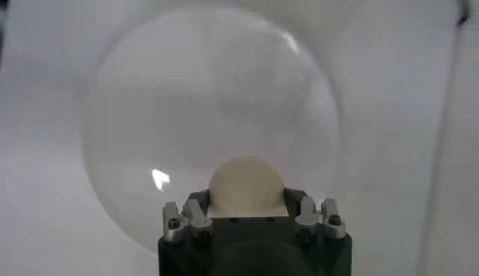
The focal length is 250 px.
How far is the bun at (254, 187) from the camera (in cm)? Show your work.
True size ≈ 7.1 cm
Endpoints: (209, 187), (284, 187)
Apparent size = 284 - 209 = 75 px
Distance = focal length · true size / apparent size = 250 · 7.1 / 75 = 23.7 cm
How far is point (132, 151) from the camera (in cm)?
33.7
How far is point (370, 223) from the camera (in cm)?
37.9
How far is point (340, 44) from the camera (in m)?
0.372
